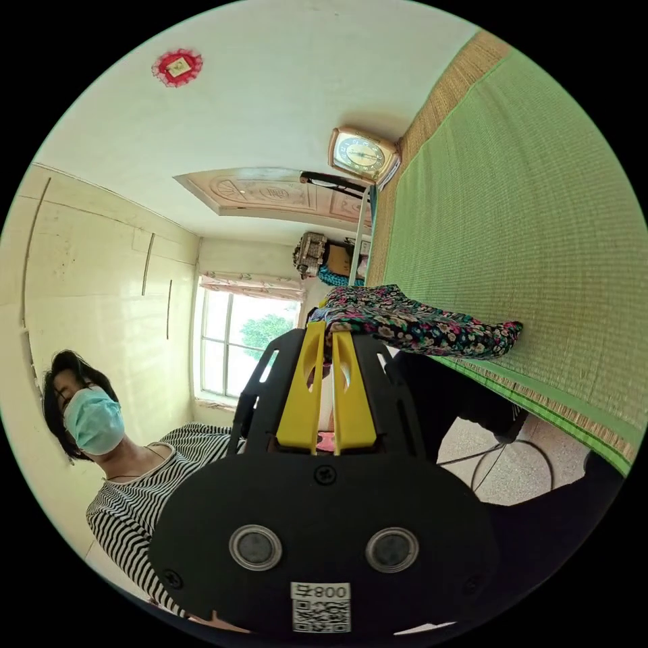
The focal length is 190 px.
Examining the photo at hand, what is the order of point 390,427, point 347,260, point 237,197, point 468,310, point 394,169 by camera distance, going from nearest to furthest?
point 390,427
point 468,310
point 394,169
point 237,197
point 347,260

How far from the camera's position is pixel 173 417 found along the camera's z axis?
2.769m

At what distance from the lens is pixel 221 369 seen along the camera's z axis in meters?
3.510

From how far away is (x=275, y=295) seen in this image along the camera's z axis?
116.18 inches

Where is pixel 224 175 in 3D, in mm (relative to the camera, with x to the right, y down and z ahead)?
(-823, -1243, 1100)

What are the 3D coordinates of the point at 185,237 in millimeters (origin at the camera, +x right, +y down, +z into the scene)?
(-2293, -1501, 2400)

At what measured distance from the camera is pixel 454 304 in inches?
14.74

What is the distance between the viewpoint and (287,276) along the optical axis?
2.927 m

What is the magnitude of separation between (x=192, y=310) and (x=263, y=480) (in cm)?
398.2

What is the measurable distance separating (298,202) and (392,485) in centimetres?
206.7

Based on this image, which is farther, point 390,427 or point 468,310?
point 468,310

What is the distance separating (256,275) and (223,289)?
0.673 meters

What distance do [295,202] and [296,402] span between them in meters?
2.048

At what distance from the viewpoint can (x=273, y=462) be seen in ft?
0.154

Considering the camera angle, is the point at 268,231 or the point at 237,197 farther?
the point at 268,231

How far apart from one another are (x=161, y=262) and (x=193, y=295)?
104.3cm

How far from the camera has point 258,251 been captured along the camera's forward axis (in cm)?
283.6

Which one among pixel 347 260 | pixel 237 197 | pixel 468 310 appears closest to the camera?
pixel 468 310

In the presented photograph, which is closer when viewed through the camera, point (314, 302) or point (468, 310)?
point (468, 310)

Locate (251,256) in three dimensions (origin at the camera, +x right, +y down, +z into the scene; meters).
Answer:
(-1.235, -1.211, 2.852)

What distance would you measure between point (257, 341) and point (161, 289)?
73.51 inches

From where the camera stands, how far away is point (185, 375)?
319.4cm

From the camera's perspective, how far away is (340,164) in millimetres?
862
